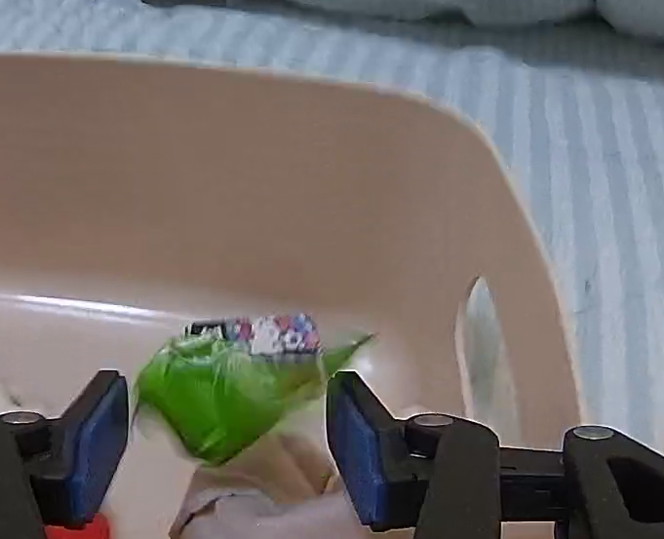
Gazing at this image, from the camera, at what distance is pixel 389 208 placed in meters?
0.275

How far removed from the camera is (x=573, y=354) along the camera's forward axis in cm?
16.4

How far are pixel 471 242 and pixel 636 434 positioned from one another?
0.399ft

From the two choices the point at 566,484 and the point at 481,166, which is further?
the point at 481,166

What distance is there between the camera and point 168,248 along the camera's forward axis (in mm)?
294

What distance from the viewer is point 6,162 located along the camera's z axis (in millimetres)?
271

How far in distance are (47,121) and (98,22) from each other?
0.293 m

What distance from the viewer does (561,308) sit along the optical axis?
0.174 metres

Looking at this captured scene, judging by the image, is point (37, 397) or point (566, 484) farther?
point (37, 397)

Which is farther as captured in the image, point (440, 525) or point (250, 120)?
point (250, 120)

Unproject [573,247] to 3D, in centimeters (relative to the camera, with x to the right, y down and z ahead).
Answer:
(13.0, -1.1, 37.6)

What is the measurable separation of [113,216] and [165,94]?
2.30 inches

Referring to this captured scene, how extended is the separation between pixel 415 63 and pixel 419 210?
0.290 m

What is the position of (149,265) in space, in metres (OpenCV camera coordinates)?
(-0.076, -0.001, 0.299)

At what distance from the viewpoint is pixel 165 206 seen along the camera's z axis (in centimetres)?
28.3

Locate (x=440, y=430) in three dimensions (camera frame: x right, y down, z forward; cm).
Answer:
(1.5, 2.2, 9.7)

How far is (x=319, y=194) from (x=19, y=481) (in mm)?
213

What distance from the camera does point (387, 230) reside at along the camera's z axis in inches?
11.02

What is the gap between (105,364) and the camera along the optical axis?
0.933 ft

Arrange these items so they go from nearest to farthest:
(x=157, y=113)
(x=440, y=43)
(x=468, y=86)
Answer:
1. (x=157, y=113)
2. (x=468, y=86)
3. (x=440, y=43)

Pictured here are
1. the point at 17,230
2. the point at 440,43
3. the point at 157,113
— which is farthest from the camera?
the point at 440,43

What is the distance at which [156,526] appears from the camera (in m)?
0.210
